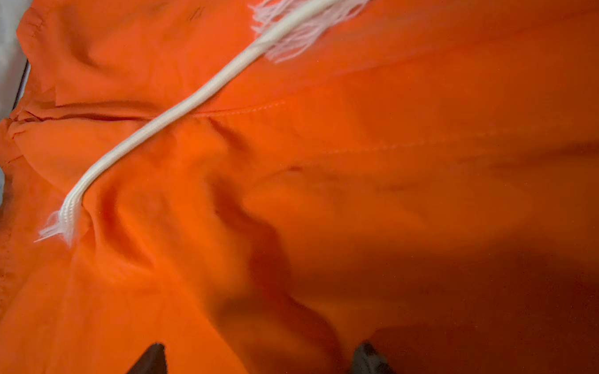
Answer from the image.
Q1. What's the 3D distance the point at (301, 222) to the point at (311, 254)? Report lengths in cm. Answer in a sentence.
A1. From the point at (301, 222) to the point at (311, 254) it is 1.1 cm.

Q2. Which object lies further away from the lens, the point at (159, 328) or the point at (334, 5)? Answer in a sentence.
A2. Of the point at (159, 328) and the point at (334, 5), the more remote from the camera is the point at (159, 328).

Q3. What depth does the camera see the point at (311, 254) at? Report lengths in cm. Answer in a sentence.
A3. The camera is separated from the point at (311, 254) by 10.2 cm.

